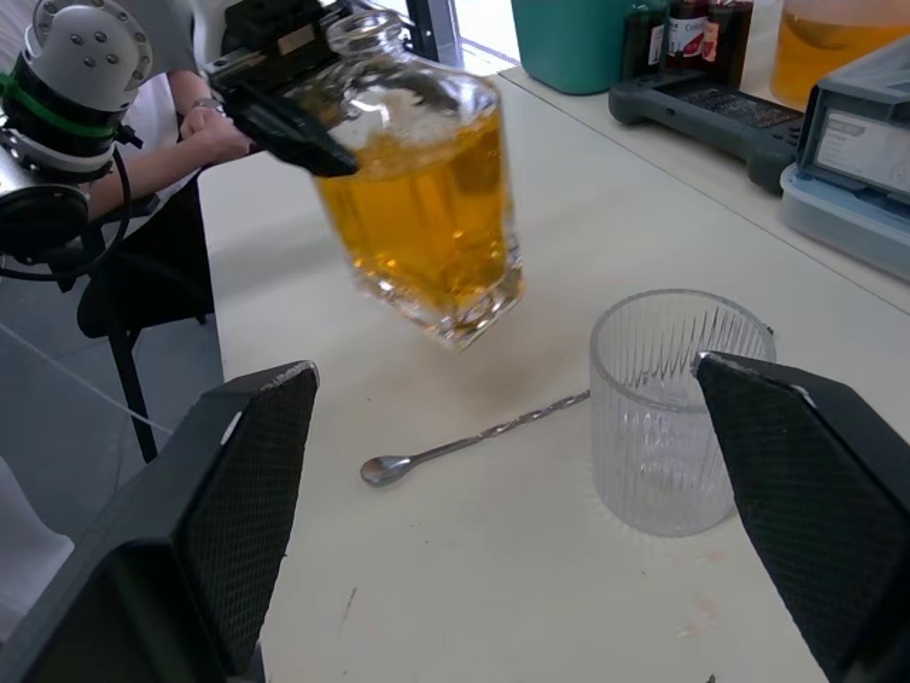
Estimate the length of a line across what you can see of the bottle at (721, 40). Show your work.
Actual span ≈ 4.1 cm
Edges: (704, 38), (747, 44)
Span in pixels = √((747 - 704)² + (44 - 38)²) = 43 px
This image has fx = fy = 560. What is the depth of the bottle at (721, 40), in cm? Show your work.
Distance = focal length · actual span / span in pixels = 560 · 4.1 / 43 = 53.4 cm
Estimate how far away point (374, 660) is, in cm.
23.3
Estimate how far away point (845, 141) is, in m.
0.349
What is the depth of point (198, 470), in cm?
6.2
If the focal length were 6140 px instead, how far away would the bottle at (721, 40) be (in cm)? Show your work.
Distance = focal length · actual span / span in pixels = 6140 · 4.1 / 43 = 585.4 cm
